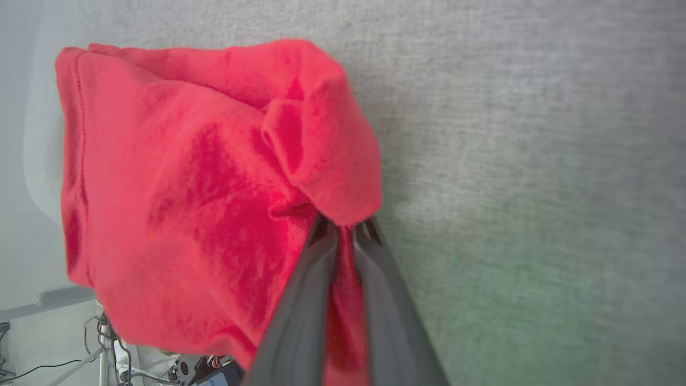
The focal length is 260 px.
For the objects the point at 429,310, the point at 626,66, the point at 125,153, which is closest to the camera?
the point at 626,66

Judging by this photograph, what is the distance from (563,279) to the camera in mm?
85

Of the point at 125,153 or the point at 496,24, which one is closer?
the point at 496,24

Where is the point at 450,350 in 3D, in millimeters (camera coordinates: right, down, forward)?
(44, 65, 103)

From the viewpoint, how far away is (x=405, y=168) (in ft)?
0.345

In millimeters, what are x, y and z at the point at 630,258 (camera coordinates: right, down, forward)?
(91, 22, 77)

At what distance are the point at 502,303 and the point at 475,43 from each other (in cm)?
9.5

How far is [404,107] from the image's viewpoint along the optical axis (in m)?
0.104

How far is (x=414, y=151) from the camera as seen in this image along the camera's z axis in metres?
0.103

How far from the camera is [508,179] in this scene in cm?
9.0

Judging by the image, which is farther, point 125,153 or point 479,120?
point 125,153

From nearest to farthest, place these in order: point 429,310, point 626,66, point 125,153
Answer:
point 626,66 < point 429,310 < point 125,153

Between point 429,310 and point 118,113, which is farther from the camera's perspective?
point 118,113

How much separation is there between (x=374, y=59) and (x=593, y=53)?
2.88 inches

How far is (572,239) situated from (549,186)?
0.019 metres

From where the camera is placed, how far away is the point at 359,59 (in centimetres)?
11.1

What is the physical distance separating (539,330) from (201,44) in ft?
0.718

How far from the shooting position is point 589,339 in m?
0.083

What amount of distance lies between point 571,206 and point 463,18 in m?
0.075

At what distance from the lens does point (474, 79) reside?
0.093 m

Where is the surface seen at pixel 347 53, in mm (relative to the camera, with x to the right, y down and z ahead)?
(3, -59, 114)

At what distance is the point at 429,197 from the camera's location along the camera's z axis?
10.2 centimetres

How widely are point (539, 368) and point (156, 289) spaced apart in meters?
0.174
